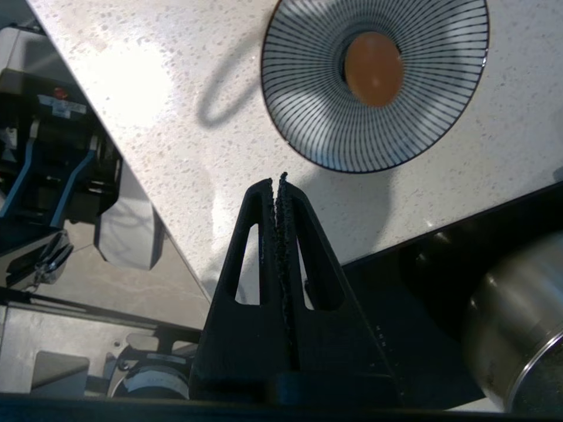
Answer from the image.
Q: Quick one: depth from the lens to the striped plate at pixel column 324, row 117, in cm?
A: 33.6 centimeters
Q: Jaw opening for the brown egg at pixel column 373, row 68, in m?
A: 0.045 meters
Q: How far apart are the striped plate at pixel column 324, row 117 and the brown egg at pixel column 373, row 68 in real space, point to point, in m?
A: 0.057 meters
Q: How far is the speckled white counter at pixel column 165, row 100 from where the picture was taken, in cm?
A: 33.9 centimeters
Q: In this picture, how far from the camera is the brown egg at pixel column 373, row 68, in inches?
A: 11.7 inches
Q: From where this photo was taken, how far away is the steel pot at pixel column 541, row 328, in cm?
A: 33.5 centimeters
